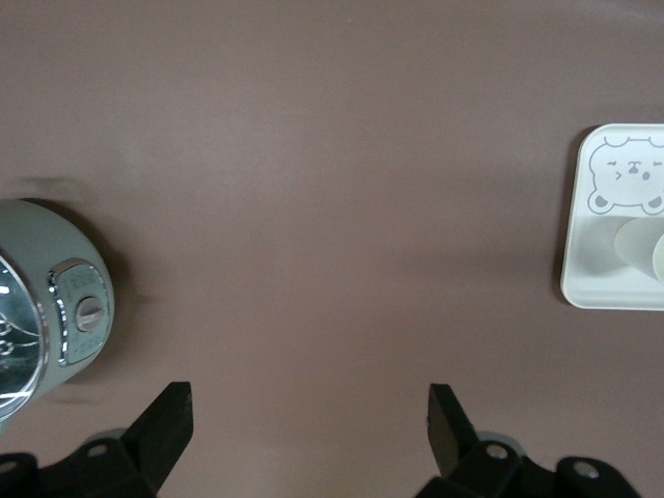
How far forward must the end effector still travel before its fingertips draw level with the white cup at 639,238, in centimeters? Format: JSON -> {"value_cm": 28.0}
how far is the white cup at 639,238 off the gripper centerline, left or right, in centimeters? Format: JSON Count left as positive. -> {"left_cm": -34.4}
